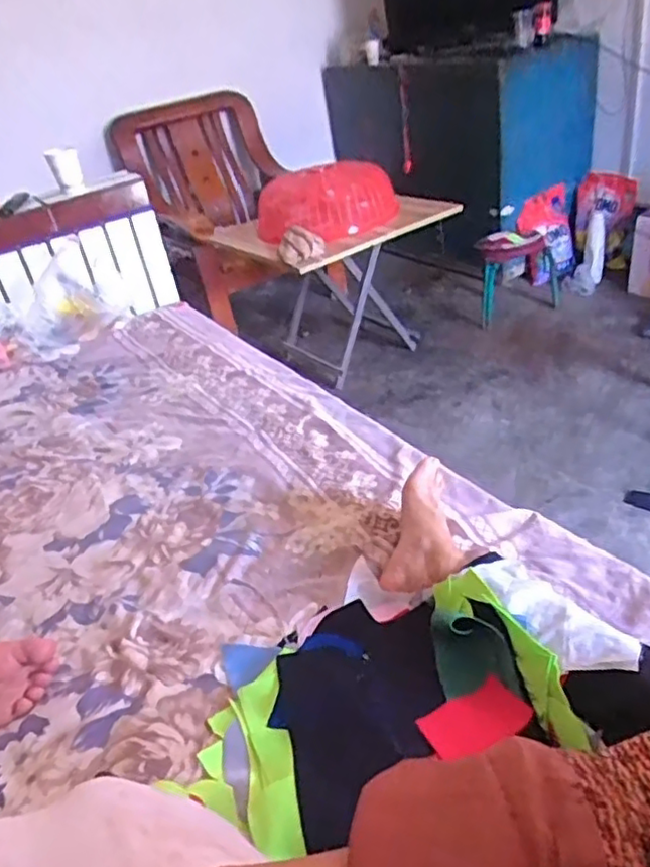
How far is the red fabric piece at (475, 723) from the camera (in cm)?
59.9
